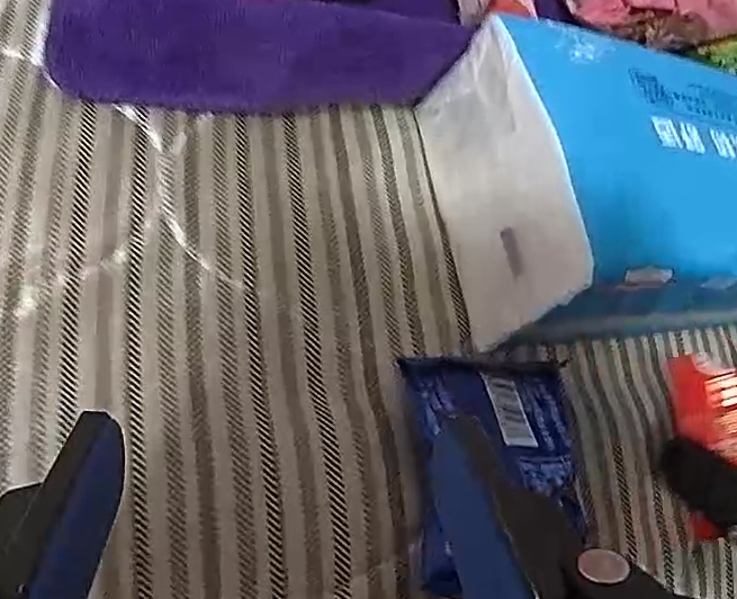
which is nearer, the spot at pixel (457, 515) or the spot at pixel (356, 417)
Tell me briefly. The spot at pixel (457, 515) is the nearer one.
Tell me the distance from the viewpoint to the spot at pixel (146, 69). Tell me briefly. The camera is 18.4cm from the spot at pixel (146, 69).
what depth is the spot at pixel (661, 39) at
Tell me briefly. Looks like 27.6cm.
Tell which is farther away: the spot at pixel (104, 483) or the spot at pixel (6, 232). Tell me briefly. That would be the spot at pixel (6, 232).
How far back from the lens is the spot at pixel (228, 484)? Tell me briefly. 16.1cm from the camera.
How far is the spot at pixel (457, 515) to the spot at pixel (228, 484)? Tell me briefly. It's about 7.4cm.
